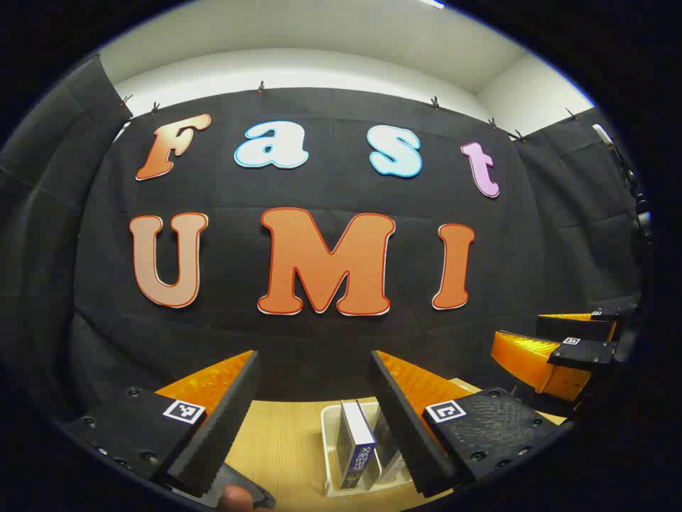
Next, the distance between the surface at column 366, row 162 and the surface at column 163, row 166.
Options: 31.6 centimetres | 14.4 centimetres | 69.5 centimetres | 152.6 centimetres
69.5 centimetres
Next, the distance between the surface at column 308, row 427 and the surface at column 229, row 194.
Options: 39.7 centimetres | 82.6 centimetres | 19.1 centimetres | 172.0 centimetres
82.6 centimetres
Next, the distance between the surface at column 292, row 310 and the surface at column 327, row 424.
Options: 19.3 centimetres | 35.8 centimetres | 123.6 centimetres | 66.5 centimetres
35.8 centimetres
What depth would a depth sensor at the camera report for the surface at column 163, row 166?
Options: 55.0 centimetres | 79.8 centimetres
55.0 centimetres
